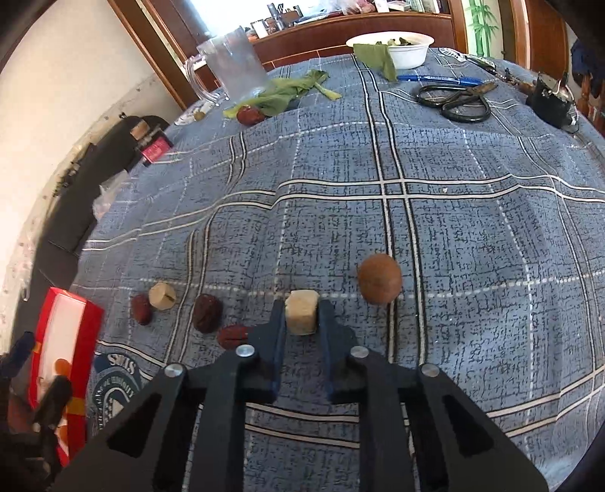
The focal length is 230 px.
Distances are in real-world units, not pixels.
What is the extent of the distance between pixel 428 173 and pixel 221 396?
182 mm

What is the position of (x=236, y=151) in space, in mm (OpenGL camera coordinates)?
(-72, 113, -243)

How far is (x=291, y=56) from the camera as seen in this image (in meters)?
0.652

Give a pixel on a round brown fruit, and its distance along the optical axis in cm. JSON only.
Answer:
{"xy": [379, 279], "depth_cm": 10.6}

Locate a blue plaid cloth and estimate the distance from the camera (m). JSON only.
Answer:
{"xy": [435, 227], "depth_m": 0.127}

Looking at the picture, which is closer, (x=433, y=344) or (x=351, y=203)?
(x=433, y=344)

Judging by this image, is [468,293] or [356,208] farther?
[356,208]

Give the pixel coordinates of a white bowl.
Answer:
(397, 47)

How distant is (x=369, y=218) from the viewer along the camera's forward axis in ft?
0.482

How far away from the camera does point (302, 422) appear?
0.096 m

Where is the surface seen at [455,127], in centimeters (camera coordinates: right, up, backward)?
(15.0, 11.7, -16.4)

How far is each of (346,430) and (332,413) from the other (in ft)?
0.040

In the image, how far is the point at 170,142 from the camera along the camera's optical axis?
362 mm

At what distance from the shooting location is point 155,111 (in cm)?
110.1

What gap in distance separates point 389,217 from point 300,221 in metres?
0.060

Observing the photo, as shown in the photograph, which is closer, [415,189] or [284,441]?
[284,441]

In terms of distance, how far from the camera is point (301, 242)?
0.497ft

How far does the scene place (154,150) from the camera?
33.6 cm

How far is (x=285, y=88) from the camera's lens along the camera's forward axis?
0.962 ft

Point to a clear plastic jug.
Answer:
[232, 64]

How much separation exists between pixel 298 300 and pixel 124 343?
18.7cm
